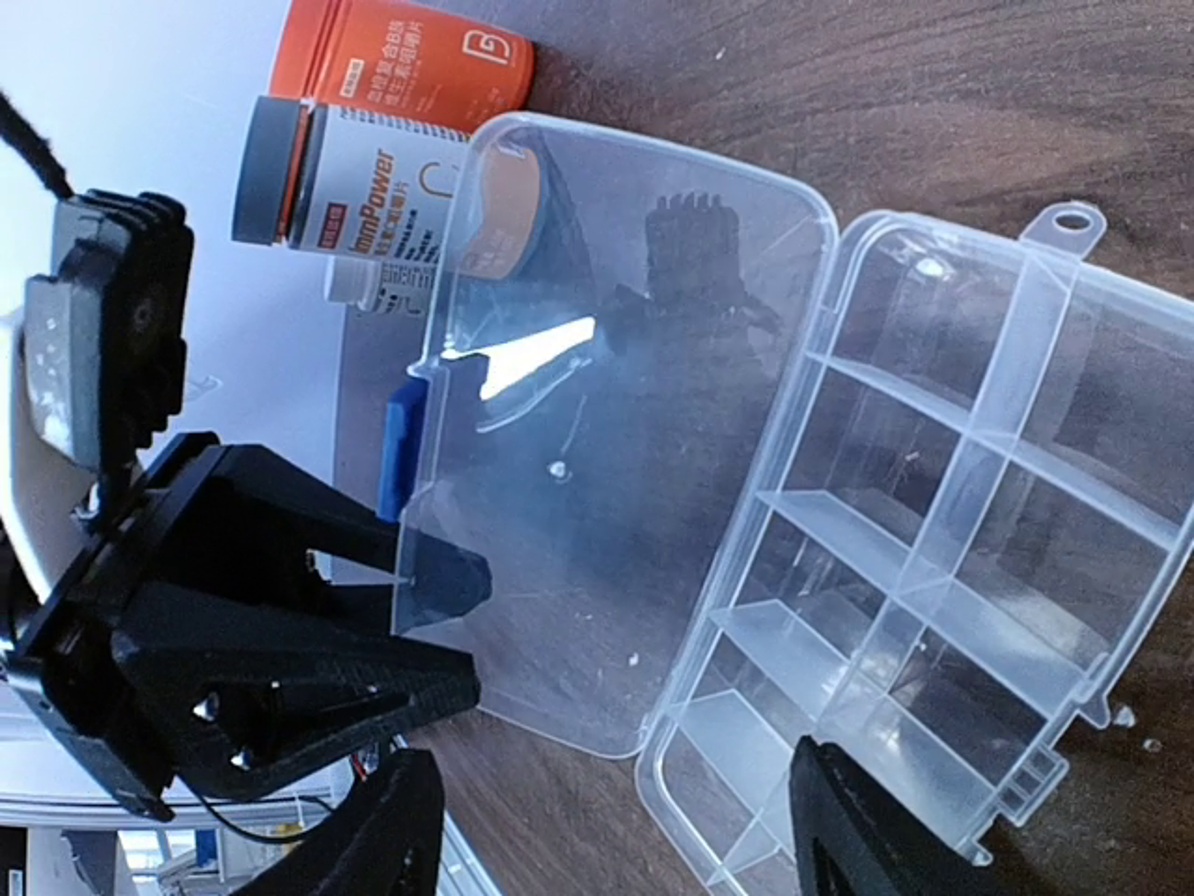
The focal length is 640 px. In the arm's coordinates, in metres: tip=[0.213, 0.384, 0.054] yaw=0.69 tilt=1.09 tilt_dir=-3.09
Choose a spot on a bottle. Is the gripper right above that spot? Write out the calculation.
Bottle: pixel (392, 56)
Where the gripper would land: (773, 736)
Error right in the picture ≈ -0.112 m
Error up in the picture ≈ 0.221 m
Picture right, in the arm's axes = (cos(yaw), sin(yaw)) = (cos(0.69), sin(0.69)) = (0.771, 0.637)
Picture up, in the arm's axes = (-sin(yaw), cos(yaw)) = (-0.637, 0.771)
Move = error right × picture right + error up × picture up = -0.112 × (0.771, 0.637) + 0.221 × (-0.637, 0.771) = (-0.227, 0.099) m
Target = tip + move = (0.213, 0.384) + (-0.227, 0.099) = (-0.014, 0.483) m
Distance to move = √((-0.227)² + 0.099²) = 0.248 m
Lined up (within 0.02 m)? 0.248 ≥ 0.02, so no
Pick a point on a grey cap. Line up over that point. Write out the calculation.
Grey cap: pixel (271, 139)
Where the gripper would land: (773, 736)
Error right in the picture ≈ -0.090 m
Error up in the picture ≈ 0.158 m
Picture right, in the arm's axes = (cos(yaw), sin(yaw)) = (cos(0.69), sin(0.69)) = (0.771, 0.637)
Picture up, in the arm's axes = (-sin(yaw), cos(yaw)) = (-0.637, 0.771)
Move = error right × picture right + error up × picture up = -0.090 × (0.771, 0.637) + 0.158 × (-0.637, 0.771) = (-0.170, 0.064) m
Target = tip + move = (0.213, 0.384) + (-0.170, 0.064) = (0.043, 0.448) m
Distance to move = √((-0.170)² + 0.064²) = 0.182 m
Lined up already (within 0.02 m)? 0.182 ≥ 0.02, so no
